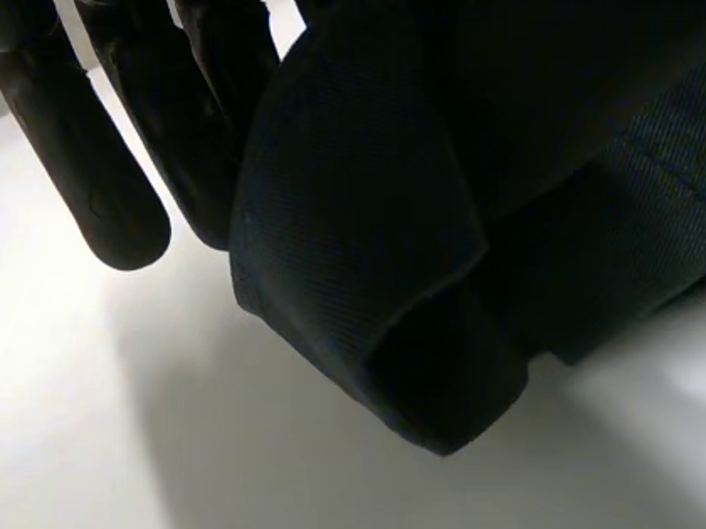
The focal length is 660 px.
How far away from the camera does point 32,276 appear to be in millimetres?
259

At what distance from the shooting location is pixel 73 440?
0.17 meters

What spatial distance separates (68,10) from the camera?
0.59 metres

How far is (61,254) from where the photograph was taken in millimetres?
266

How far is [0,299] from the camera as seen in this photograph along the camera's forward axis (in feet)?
0.82

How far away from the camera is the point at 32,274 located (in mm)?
260

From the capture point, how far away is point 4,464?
16.7 cm

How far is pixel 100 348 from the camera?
7.81 inches

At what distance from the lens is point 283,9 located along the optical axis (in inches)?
19.77
